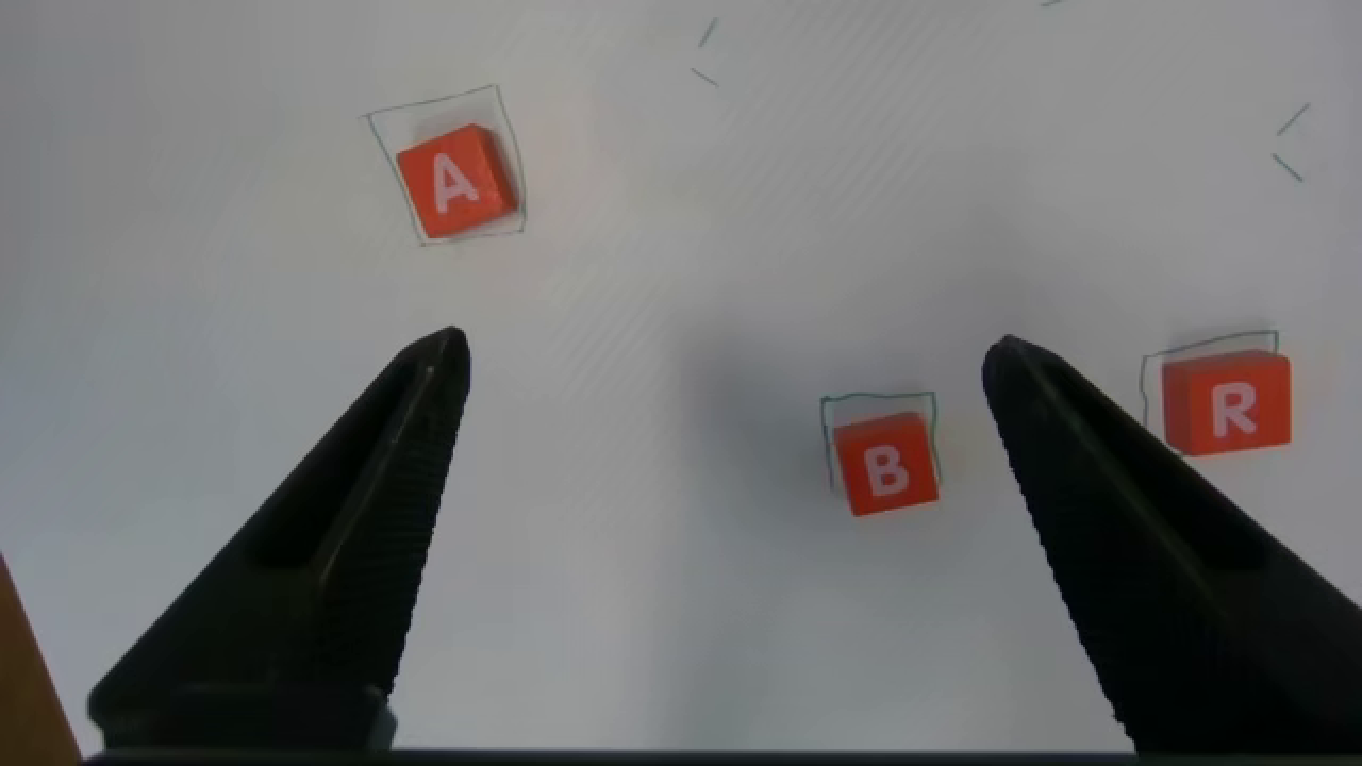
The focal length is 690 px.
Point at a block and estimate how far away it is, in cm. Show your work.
Position in the image: (452, 169)
Opposite edges: (411, 198), (503, 164)
Apparent size = √((503 − 411)² + (198 − 164)²) = 98 px
Real size ≈ 3.3 cm
Distance from the camera = focal length × real size / apparent size = 690 × 3.3 / 98 = 23.2 cm
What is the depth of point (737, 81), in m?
0.23
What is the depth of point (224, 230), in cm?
25.7
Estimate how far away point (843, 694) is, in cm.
27.0
